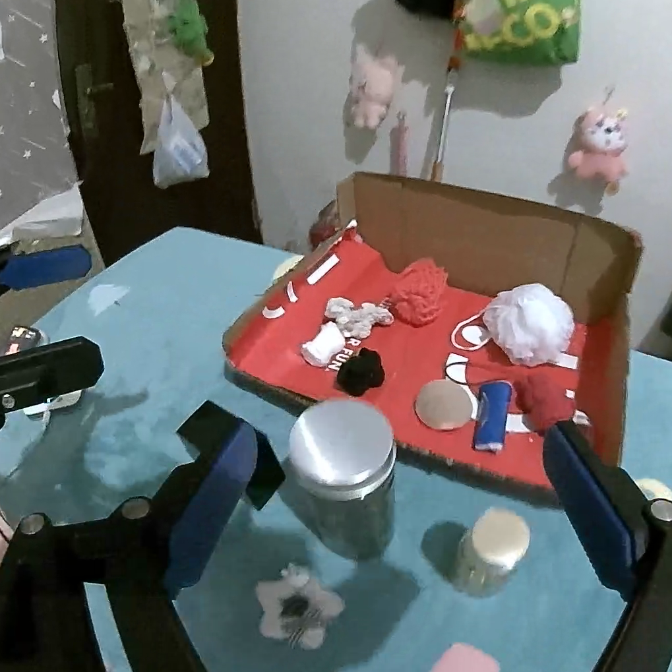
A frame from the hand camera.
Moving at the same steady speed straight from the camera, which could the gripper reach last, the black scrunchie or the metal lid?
the black scrunchie
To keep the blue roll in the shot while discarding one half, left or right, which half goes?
left
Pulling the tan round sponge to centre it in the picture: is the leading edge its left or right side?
left
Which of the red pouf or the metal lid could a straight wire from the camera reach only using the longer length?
the red pouf
